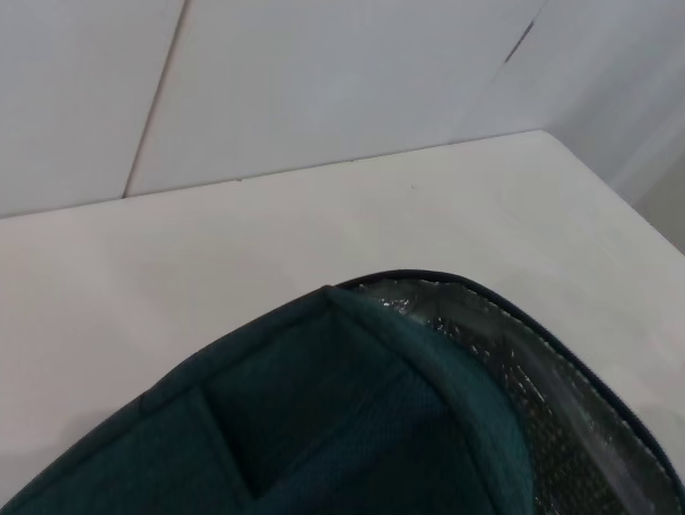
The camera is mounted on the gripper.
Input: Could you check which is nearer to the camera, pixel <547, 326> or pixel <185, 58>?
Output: pixel <185, 58>
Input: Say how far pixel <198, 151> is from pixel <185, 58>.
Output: approximately 8.9 centimeters
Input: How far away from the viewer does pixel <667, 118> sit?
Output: approximately 121.3 centimeters
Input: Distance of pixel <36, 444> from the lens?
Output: approximately 33.7 centimeters
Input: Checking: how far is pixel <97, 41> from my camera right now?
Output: approximately 36.1 centimeters
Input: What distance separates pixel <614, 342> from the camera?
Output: approximately 63.5 centimeters
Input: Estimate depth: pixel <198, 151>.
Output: approximately 48.5 centimeters
